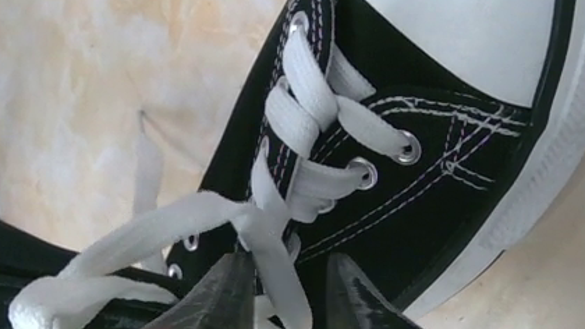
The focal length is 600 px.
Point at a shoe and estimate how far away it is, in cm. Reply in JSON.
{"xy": [422, 99], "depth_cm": 14.0}
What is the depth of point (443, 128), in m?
0.141
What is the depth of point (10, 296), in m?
0.131
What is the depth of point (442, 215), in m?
0.151
